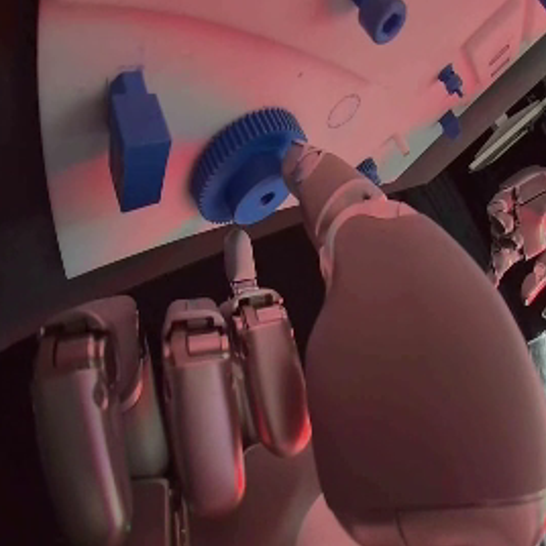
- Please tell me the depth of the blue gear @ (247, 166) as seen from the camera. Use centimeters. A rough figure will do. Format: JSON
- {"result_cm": 12}
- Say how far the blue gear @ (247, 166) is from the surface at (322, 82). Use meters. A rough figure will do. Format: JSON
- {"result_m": 0.05}
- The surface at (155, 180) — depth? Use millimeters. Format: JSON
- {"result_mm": 71}
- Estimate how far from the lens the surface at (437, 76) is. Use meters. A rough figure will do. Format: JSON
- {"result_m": 0.16}
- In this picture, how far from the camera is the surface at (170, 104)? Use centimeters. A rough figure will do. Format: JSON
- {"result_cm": 9}
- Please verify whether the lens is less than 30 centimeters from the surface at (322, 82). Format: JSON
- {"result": true}
